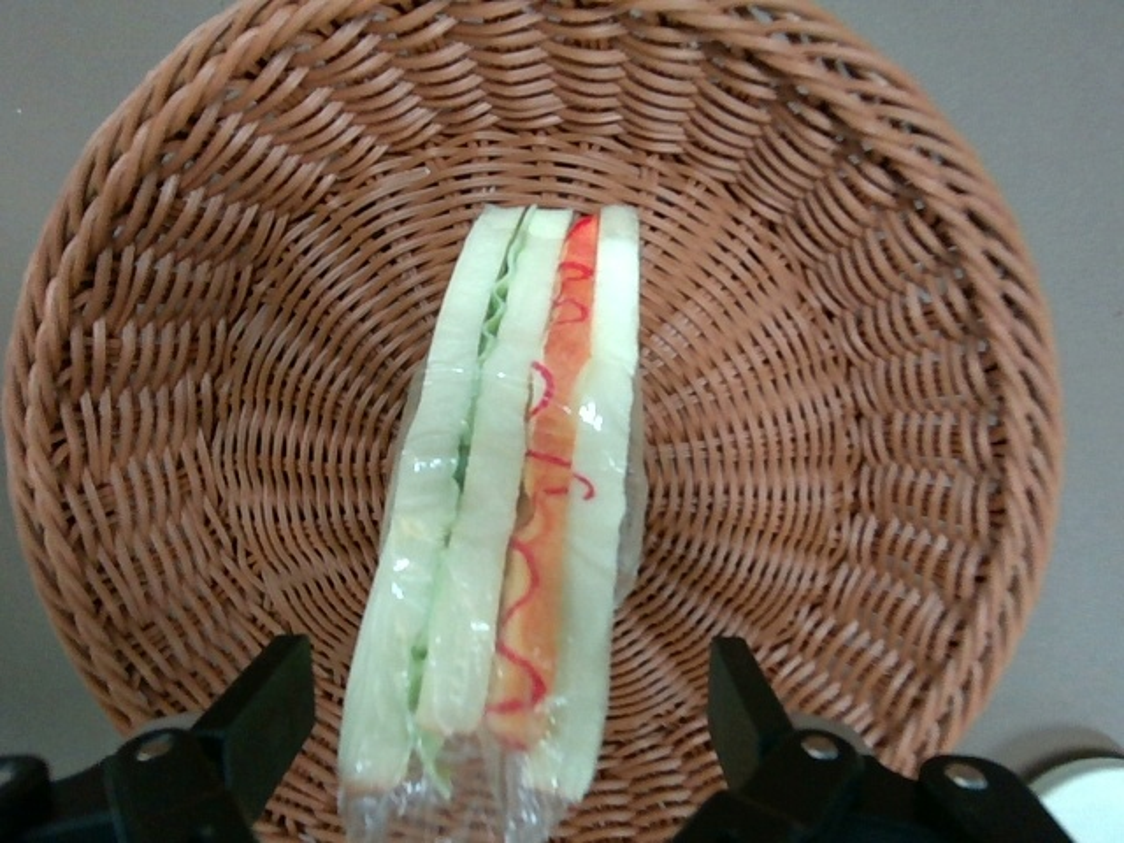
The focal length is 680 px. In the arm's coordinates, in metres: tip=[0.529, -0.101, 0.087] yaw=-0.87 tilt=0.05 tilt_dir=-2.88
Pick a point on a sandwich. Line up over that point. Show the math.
Sandwich: pixel (518, 529)
Going straight down, the gripper lands at: (516, 648)
Offset right in the picture ≈ 0.003 m
Offset up in the picture ≈ 0.036 m
Picture right, in the arm's axes = (cos(yaw), sin(yaw)) = (cos(-0.87), sin(-0.87)) = (0.645, -0.764)
Picture up, in the arm's axes = (-sin(yaw), cos(yaw)) = (0.764, 0.645)
Move = offset right × picture right + offset up × picture up = 0.003 × (0.645, -0.764) + 0.036 × (0.764, 0.645) = (0.029, 0.021) m
New position = tip + move = (0.529, -0.101) + (0.029, 0.021) = (0.558, -0.080) m
Distance to move = √(0.029² + 0.021²) = 0.036 m
Lined up to begin with (within 0.02 m)? 0.036 ≥ 0.02, so no
